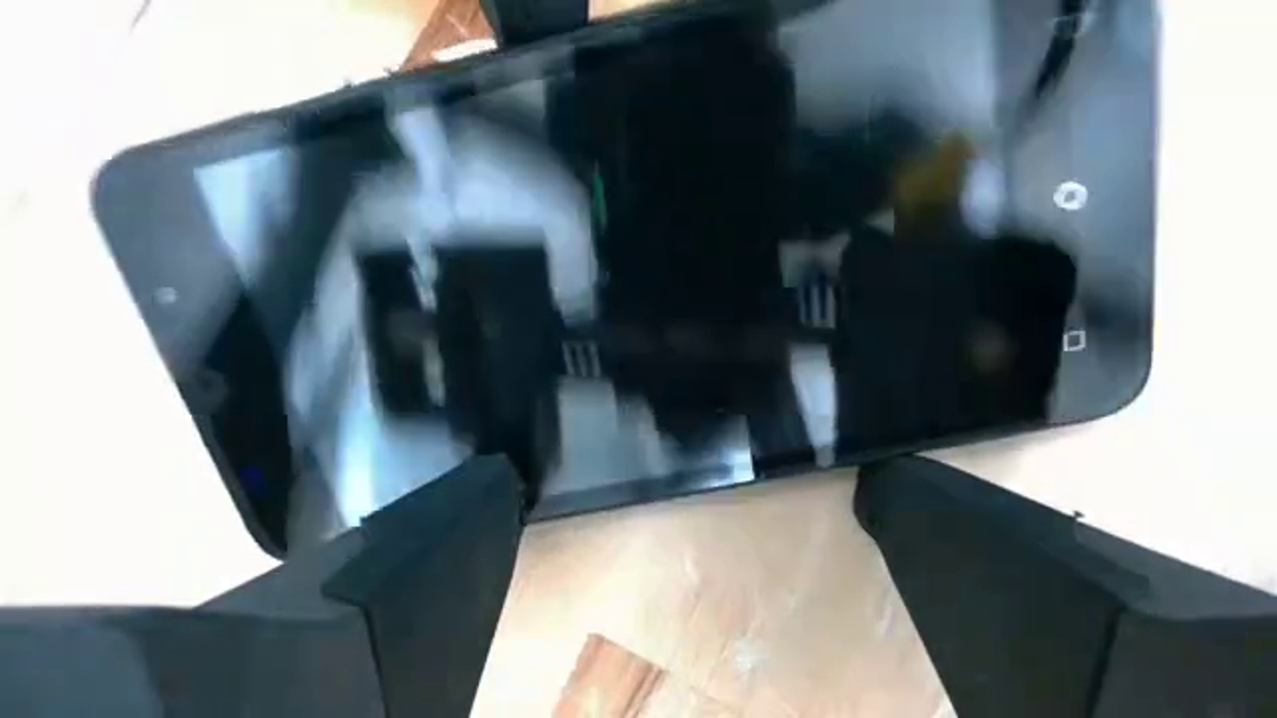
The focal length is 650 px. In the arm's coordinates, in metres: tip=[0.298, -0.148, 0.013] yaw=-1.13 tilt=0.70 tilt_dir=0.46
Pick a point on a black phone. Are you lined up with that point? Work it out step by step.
Black phone: pixel (639, 280)
Where the gripper would land, going straight down: (703, 478)
Error right in the image ≈ -0.010 m
Error up in the image ≈ 0.023 m
Image right, in the arm's axes = (cos(yaw), sin(yaw)) = (cos(-1.13), sin(-1.13)) = (0.427, -0.904)
Image up, in the arm's axes = (-sin(yaw), cos(yaw)) = (0.904, 0.427)
Move = error right × image right + error up × image up = -0.010 × (0.427, -0.904) + 0.023 × (0.904, 0.427) = (0.017, 0.019) m
Goal = tip + move = (0.298, -0.148) + (0.017, 0.019) = (0.315, -0.129) m
Length of the move = √(0.017² + 0.019²) = 0.025 m
Lined up (within 0.02 m)? 0.025 ≥ 0.02, so no
